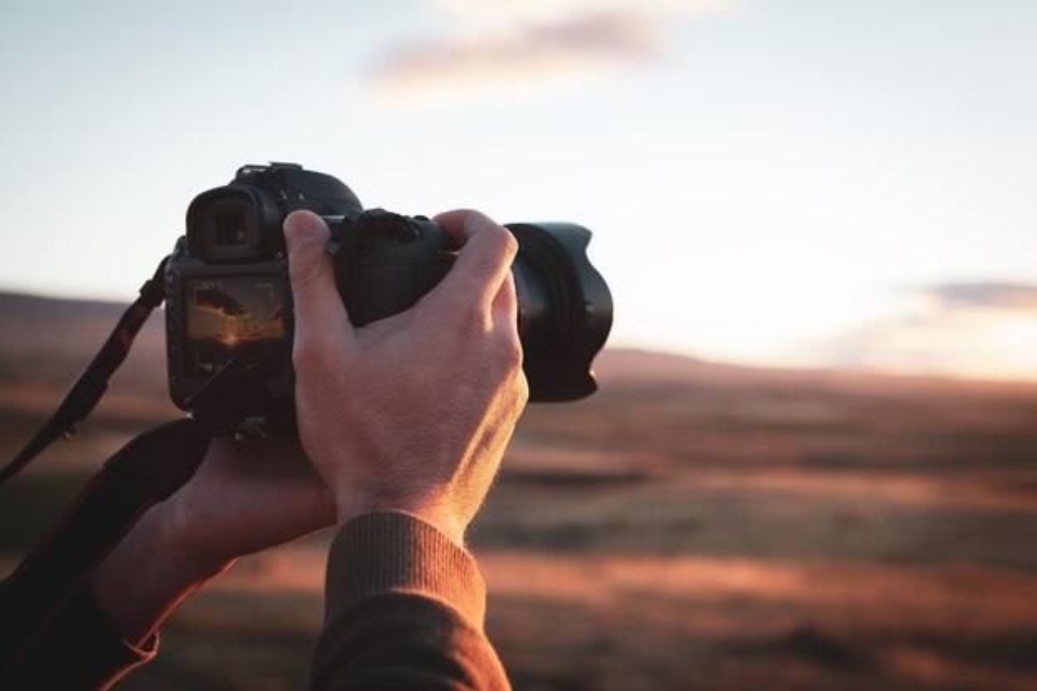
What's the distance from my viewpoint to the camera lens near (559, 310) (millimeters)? 880 millimeters.
